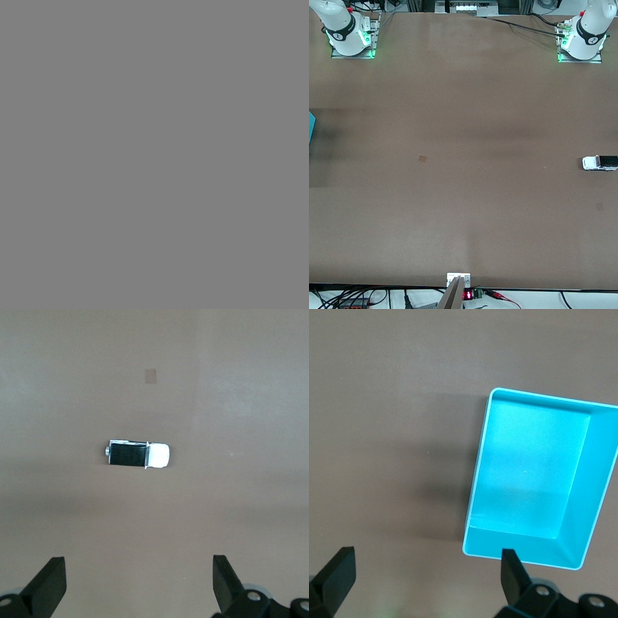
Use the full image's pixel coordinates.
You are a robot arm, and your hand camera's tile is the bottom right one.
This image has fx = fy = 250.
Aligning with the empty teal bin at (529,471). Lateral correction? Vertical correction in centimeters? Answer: right 19.5, up 0.1
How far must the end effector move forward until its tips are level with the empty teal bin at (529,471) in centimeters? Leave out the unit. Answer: 38.2
